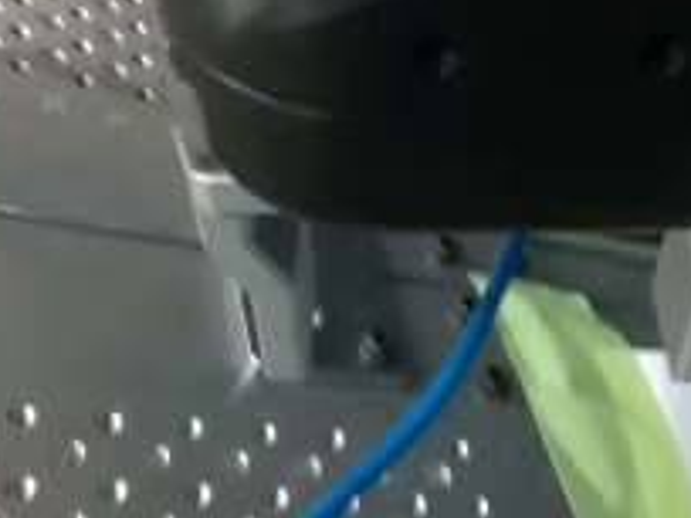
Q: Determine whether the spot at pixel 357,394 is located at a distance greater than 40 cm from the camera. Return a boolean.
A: false
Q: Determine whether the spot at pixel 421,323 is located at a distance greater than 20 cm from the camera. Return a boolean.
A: true
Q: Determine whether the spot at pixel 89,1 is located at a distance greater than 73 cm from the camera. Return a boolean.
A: false
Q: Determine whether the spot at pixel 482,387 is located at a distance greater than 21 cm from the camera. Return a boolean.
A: true
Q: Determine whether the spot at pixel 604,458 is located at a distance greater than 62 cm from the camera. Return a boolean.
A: false
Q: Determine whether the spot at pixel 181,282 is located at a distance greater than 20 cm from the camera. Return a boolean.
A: true
